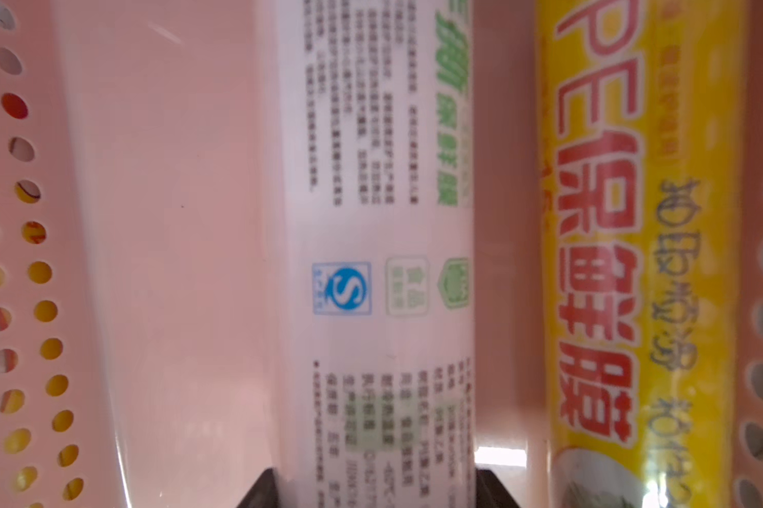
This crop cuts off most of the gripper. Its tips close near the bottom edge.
Q1. how much do we shift the wrist sideways to center the fingers on the yellow roll at (630,261)
Roughly is fine. Tell me briefly.
A1. Should be 2 inches right.

Q2. Where does the white roll at (379,314) sit relative to the end effector, in its frame, along all three axes? Roughly is fine. Answer in a sentence.
A2. You'd move 0 inches right, 2 inches up and 0 inches forward.

Q3. In the wrist image, what vertical offset does the yellow roll at (630,261) have from the end effector's pointing axis? Roughly is fine. Tell me briefly.
A3. Approximately 2 inches up.

